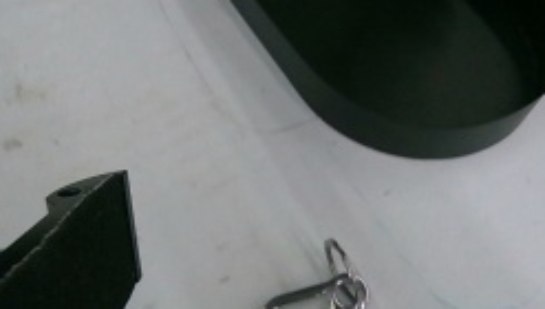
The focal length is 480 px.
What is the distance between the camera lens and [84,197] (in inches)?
3.20

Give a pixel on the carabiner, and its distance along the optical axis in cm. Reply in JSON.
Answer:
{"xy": [312, 305], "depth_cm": 20.6}

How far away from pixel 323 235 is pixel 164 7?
170 mm

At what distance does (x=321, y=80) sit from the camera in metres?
0.233

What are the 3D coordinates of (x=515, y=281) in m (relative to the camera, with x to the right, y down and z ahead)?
(0.112, 0.059, 0.211)

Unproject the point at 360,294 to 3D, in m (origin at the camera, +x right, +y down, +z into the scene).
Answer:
(0.039, 0.061, 0.205)

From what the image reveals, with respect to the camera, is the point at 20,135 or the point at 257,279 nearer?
the point at 257,279

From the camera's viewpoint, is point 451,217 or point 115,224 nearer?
point 115,224

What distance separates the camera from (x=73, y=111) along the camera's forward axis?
0.258 metres

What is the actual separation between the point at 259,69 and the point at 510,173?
147mm

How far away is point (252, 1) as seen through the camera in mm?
262

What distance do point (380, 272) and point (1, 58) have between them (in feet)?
0.762

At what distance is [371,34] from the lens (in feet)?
0.938

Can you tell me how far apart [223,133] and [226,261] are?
6.9 cm

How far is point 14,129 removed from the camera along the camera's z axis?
253 millimetres

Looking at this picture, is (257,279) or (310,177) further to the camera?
(310,177)

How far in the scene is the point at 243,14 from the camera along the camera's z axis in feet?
0.937

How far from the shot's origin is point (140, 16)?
292 millimetres
